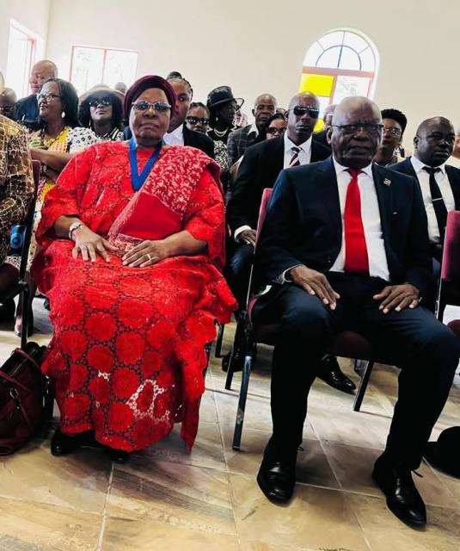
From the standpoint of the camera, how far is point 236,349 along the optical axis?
239 cm

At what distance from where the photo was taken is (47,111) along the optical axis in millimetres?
3238

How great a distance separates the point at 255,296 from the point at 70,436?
2.89ft

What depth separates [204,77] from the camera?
961 centimetres

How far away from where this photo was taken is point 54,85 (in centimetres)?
322

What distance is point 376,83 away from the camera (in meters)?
9.69

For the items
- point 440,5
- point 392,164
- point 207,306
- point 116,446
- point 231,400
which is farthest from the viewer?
point 440,5

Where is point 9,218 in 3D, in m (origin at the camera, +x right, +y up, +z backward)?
(-0.87, 0.23, -1.98)

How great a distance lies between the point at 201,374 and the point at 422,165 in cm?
217

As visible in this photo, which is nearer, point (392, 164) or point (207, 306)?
point (207, 306)

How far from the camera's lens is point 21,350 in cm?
182

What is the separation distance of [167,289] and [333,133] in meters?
0.98

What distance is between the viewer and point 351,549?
149 centimetres

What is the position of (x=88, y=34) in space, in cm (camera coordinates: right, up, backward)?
(-267, 456, -953)

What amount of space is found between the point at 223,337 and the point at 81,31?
8.47 meters

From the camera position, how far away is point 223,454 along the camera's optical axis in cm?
192

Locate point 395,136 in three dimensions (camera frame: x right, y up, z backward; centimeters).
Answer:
(116, 97, -354)

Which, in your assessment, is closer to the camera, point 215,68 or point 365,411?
point 365,411

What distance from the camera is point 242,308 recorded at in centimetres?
263

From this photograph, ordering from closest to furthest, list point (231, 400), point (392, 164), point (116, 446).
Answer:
point (116, 446), point (231, 400), point (392, 164)

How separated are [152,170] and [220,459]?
1.16 m

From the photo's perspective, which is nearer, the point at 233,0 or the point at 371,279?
the point at 371,279

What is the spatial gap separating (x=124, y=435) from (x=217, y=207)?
3.16 ft
